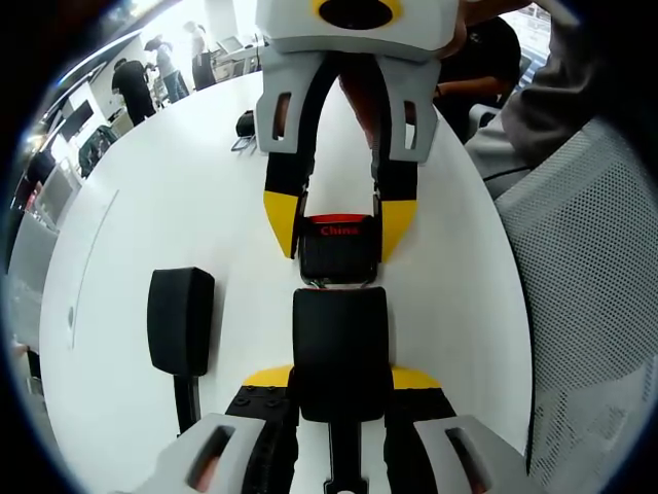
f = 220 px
[request] Distance of point x=259, y=404 from camera < 5 in?
[reply] yes
[request] Give me the range from the camera to point x=423, y=186.
[reply] 7.0 in
[request] What's the depth of point x=427, y=344 in this frame?
[reply] 4.9 in
[request] Please give distance of point x=427, y=344 from point x=475, y=145.
[reply] 12.9 in
[request] Find the real distance, not the image one, between point x=423, y=175 and point x=196, y=231.
[reply] 8.5 in
[request] Determine the distance from point x=423, y=186 to point x=259, y=404.
[reply] 7.7 in
